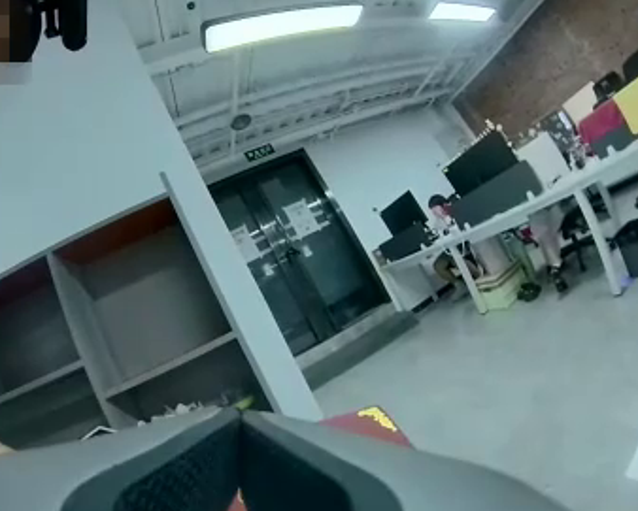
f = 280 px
<question>In terms of distance to the camera, which is greater: pixel (x=297, y=78) or pixel (x=440, y=264)?</question>
<answer>Pixel (x=440, y=264).</answer>
<question>Estimate depth: pixel (x=219, y=251). Report lengths in feet.</question>
<answer>1.9 feet.</answer>
<question>How far is pixel (x=440, y=264) to pixel (x=453, y=281)? Report lengths in feet.</question>
<answer>1.1 feet.</answer>
